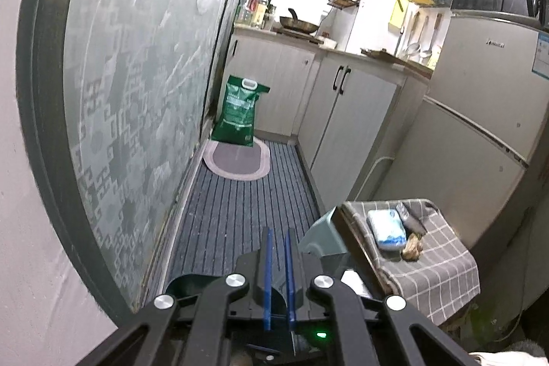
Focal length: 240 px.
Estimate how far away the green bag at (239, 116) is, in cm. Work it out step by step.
Real size ~ 41.8 cm
Endpoints: (232, 142), (250, 79)
Apparent size = sqrt((250 - 232)**2 + (142 - 79)**2) = 66 px
Distance = focal length * real size / apparent size = 240 * 41.8 / 66 = 152.0 cm
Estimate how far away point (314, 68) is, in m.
1.400
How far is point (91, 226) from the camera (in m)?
0.224
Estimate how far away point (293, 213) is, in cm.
106.9
